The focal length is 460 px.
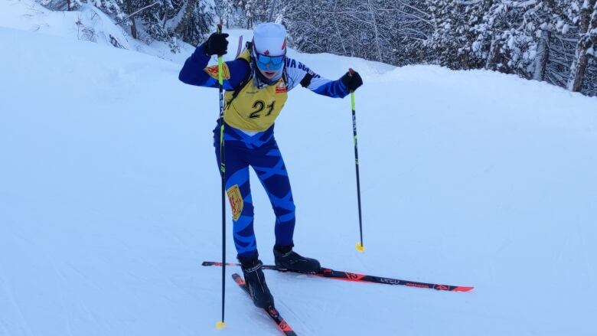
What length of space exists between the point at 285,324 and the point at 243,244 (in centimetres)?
64

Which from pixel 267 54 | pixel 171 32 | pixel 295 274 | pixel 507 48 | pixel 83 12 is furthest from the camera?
pixel 171 32

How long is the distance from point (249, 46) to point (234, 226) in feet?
4.24

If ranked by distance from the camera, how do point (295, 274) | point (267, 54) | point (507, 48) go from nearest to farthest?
point (267, 54)
point (295, 274)
point (507, 48)

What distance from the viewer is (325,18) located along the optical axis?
1128 inches

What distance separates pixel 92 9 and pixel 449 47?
15.0 m

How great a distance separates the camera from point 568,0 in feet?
44.0

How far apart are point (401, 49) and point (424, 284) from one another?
83.4ft

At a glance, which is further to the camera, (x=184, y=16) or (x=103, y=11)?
(x=184, y=16)

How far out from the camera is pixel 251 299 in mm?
3469

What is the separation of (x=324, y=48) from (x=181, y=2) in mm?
12338

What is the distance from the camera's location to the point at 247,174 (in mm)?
3379

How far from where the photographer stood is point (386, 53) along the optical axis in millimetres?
28625

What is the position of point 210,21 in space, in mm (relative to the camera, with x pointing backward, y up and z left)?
(-21875, 6996, 4208)

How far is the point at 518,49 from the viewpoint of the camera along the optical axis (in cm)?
1530

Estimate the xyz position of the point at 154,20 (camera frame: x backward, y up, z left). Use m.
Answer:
(-18.56, 5.97, 5.80)

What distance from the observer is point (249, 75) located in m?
3.12

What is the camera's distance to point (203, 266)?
4.01m

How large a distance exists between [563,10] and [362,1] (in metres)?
15.1

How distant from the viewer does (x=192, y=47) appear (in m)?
21.2

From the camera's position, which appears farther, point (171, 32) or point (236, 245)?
point (171, 32)

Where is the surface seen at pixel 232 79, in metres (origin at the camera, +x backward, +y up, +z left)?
(-3.06, 0.59, 0.44)

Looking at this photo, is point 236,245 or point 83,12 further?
point 83,12
